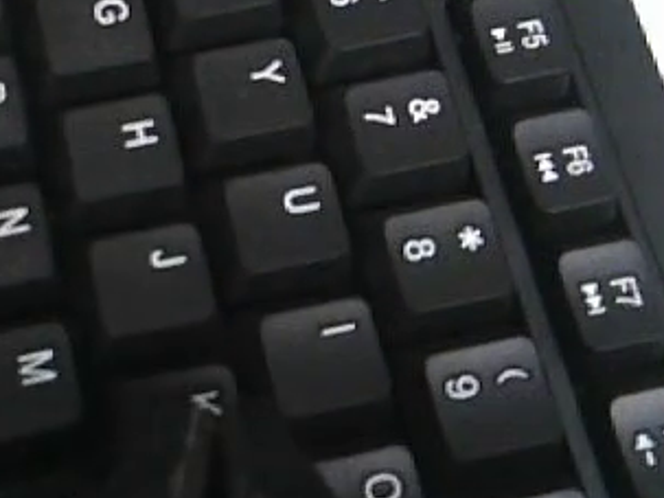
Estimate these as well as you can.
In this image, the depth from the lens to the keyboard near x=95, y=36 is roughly 0.144 m.
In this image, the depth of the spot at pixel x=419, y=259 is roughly 0.140 m.
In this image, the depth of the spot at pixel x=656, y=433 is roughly 0.138 m.
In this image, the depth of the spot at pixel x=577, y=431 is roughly 0.140 m.
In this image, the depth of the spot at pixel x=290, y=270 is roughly 0.138 m.
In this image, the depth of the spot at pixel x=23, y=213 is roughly 0.134 m.
